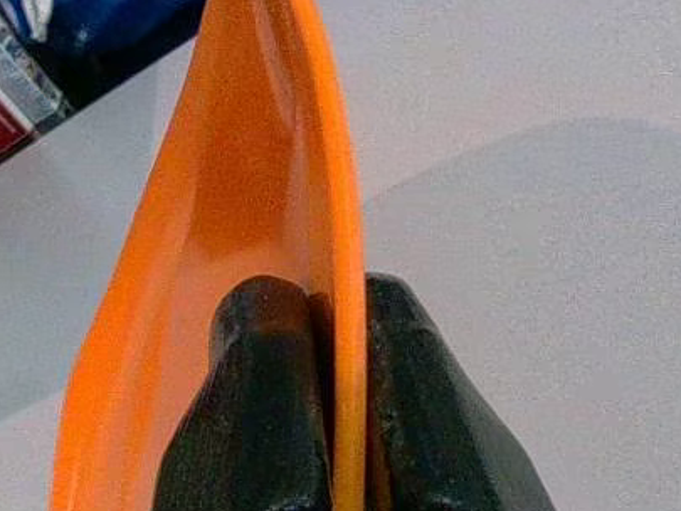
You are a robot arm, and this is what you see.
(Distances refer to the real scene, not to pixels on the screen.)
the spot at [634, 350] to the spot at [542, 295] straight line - 3.3 cm
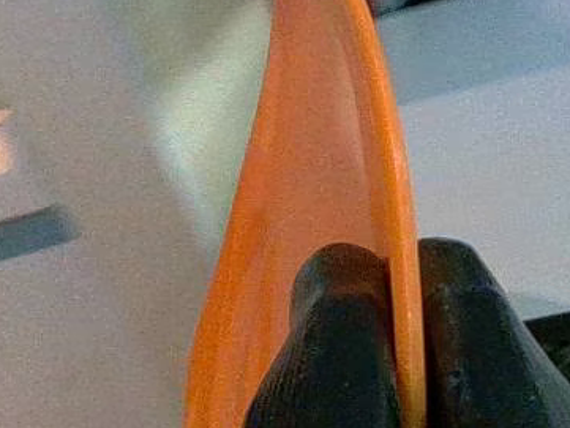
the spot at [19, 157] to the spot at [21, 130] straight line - 2.0 cm
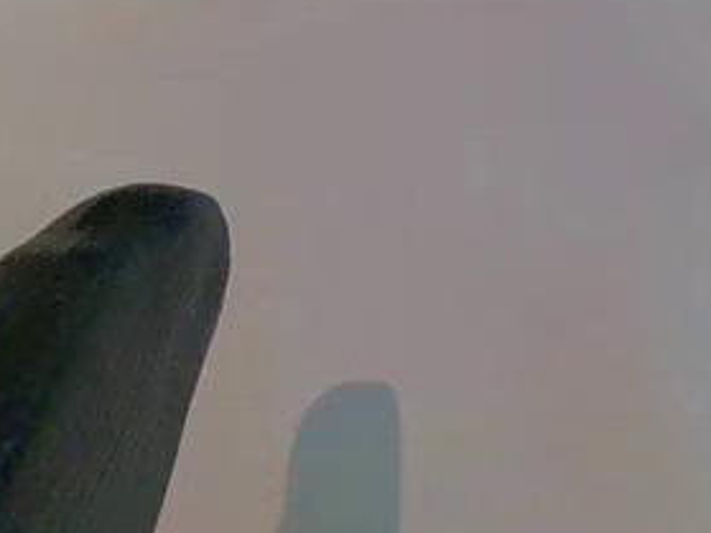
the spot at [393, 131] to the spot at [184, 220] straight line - 13.8 cm
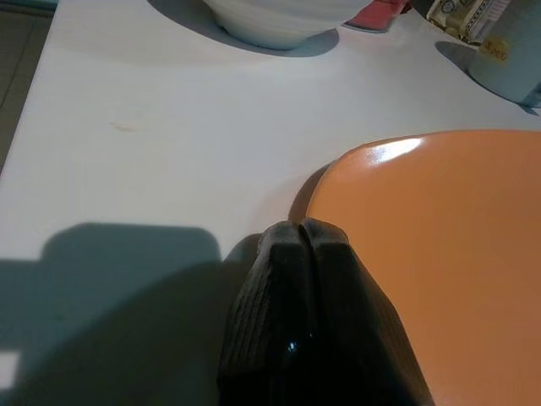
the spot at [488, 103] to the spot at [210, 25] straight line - 22.9 cm
